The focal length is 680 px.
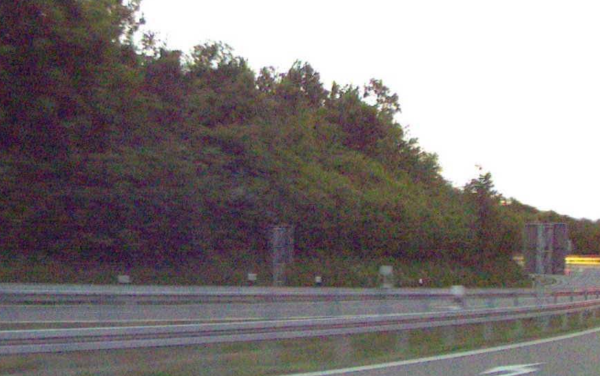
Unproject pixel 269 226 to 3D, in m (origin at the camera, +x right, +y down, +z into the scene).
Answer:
(-1.52, 1.80, 33.25)

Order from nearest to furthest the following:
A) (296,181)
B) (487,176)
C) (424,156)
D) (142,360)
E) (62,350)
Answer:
(62,350) < (142,360) < (296,181) < (487,176) < (424,156)

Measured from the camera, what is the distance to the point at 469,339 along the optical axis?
18.0 metres

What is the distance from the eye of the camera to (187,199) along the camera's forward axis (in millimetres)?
29123

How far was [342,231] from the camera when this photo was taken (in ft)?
130

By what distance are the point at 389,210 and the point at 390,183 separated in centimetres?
1059

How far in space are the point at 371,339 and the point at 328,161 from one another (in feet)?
110

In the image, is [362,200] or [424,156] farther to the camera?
[424,156]

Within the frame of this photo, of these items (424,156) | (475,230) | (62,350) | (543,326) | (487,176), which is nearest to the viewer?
(62,350)

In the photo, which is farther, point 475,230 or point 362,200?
point 475,230

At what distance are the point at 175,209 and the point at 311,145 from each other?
19.6m

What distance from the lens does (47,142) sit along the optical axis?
24323 mm

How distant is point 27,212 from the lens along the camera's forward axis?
906 inches

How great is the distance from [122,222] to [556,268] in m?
15.5

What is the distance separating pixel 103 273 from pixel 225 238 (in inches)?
307

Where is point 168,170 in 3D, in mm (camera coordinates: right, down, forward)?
(-5541, -770, 28454)

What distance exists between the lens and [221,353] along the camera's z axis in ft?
41.2

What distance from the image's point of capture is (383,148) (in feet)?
196

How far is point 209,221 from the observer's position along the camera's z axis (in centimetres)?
3047

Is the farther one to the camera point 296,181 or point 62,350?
point 296,181

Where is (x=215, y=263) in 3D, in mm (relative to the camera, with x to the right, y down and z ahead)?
(-3698, 3168, 29727)

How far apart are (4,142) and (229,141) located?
11.7 metres

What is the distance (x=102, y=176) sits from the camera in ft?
83.1
